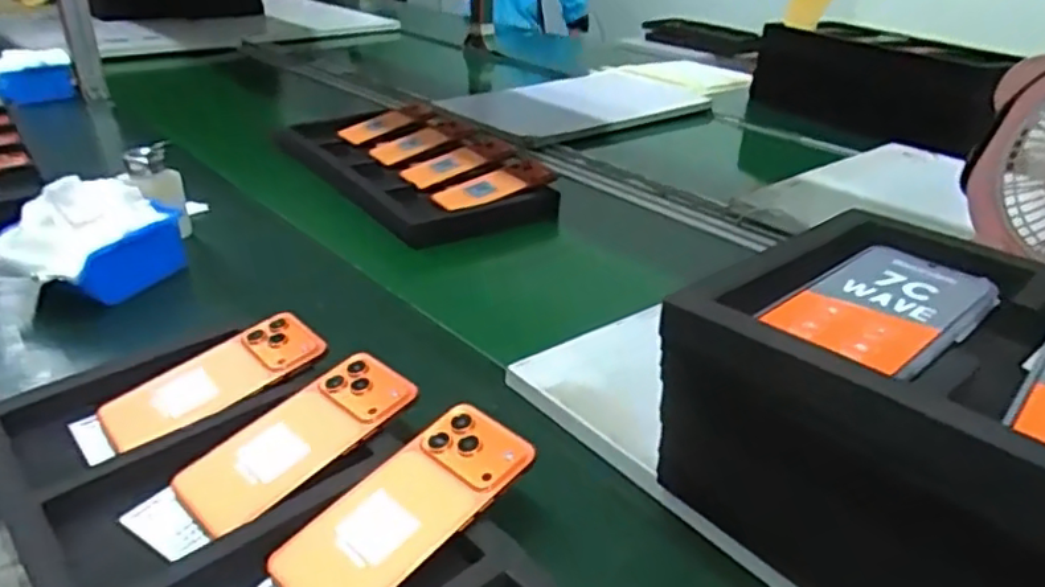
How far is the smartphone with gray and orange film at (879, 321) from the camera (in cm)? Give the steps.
Edge pixels: (759, 319), (999, 301)
Actual size parallel to the image plane: about 13.5 cm
Apparent size = sqrt((999 - 759)^2 + (319 - 301)^2) = 241 px
Focal length: about 750 px
Depth = focal length * actual size / apparent size = 750 * 13.5 / 241 = 42.0 cm
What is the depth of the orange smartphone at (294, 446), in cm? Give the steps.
Edge pixels: (189, 516), (398, 373)
Actual size parallel to the image plane: about 17.8 cm
Apparent size = sqrt((398 - 189)^2 + (516 - 373)^2) = 253 px
Depth = focal length * actual size / apparent size = 750 * 17.8 / 253 = 52.8 cm
